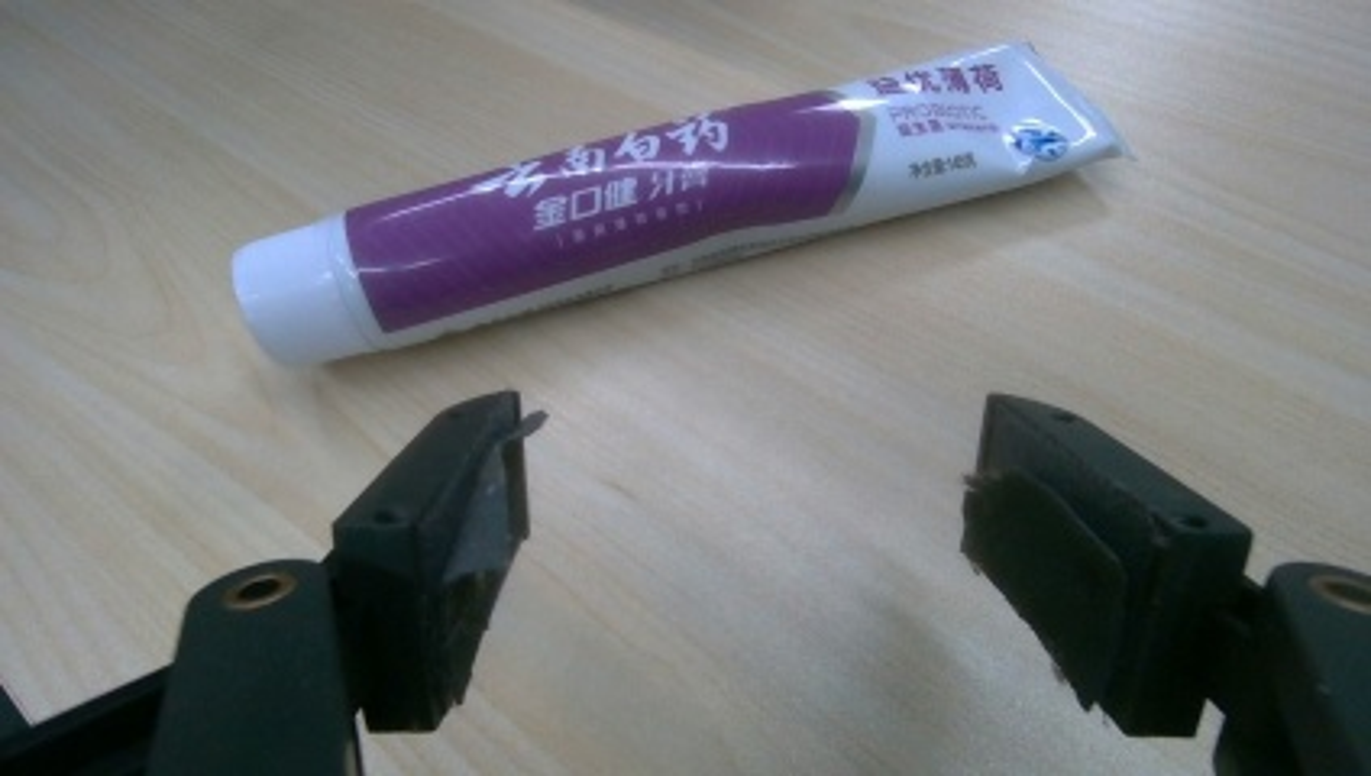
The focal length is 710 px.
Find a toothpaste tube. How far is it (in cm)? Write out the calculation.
Location: (664, 202)
Edge pixels: (244, 309), (1077, 93)
Apparent size = sqrt((1077 - 244)**2 + (309 - 93)**2) = 861 px
Real size ~ 19.0 cm
Depth = focal length * real size / apparent size = 710 * 19.0 / 861 = 15.7 cm
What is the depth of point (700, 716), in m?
0.118
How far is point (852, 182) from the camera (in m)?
0.151
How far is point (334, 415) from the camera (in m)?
0.154
